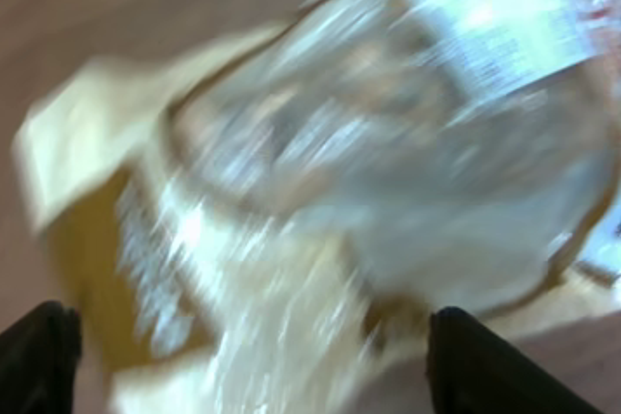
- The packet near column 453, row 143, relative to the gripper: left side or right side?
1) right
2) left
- 1)
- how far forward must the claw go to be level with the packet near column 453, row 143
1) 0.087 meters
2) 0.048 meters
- 1)
